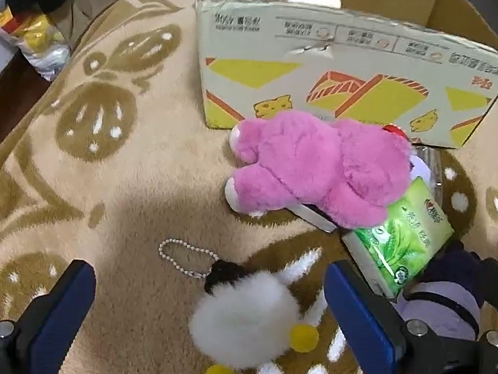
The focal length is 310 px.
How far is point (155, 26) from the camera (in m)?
0.351
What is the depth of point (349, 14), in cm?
14.1
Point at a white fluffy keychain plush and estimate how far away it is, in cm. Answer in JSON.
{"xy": [242, 326], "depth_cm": 14.0}
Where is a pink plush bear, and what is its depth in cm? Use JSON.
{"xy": [320, 166], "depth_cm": 16.0}
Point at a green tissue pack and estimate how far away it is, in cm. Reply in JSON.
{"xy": [400, 247], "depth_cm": 16.5}
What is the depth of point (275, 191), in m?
0.171
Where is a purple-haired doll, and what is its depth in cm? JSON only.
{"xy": [445, 293], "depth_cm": 14.1}
